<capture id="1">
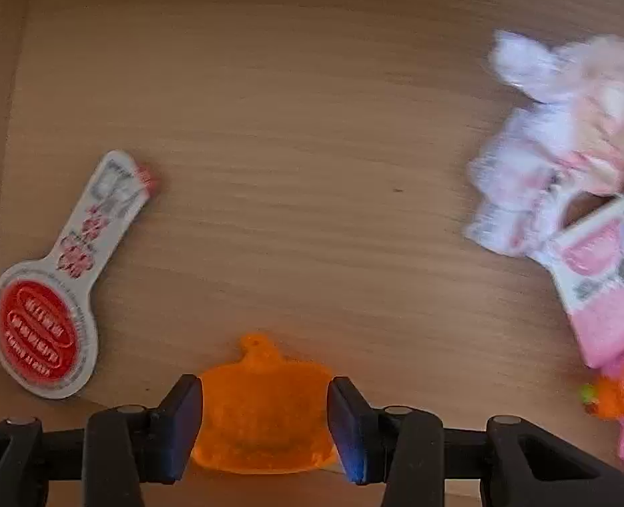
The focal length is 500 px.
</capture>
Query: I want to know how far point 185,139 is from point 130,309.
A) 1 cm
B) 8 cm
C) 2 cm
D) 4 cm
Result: B
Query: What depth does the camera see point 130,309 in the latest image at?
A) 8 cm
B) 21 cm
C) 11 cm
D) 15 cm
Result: B
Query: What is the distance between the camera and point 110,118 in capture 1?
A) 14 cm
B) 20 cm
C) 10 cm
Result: B
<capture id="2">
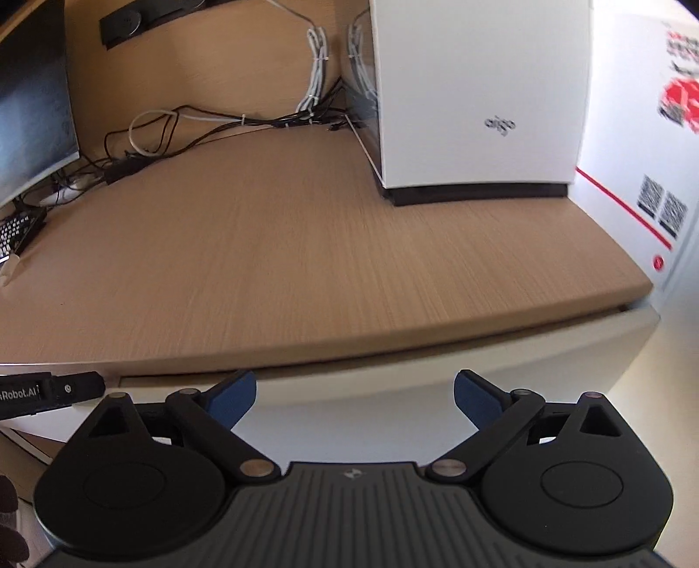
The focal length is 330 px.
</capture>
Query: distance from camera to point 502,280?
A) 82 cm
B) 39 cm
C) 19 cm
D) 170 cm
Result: C
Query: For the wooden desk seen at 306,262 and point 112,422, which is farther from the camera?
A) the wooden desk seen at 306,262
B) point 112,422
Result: A
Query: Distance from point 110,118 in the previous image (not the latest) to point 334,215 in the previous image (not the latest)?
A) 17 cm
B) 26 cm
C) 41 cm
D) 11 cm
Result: D
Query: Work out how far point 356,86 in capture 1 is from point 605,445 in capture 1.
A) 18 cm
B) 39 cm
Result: A
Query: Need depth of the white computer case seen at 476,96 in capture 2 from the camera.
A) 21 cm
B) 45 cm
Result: A
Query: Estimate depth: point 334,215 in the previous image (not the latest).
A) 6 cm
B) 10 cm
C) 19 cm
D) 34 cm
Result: C
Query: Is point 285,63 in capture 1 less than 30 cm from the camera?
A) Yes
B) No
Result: A
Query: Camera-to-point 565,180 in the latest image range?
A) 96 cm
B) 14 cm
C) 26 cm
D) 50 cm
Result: C
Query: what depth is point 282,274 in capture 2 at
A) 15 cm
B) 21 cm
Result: B
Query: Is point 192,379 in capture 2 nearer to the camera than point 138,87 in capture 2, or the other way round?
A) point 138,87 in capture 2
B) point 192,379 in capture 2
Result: B
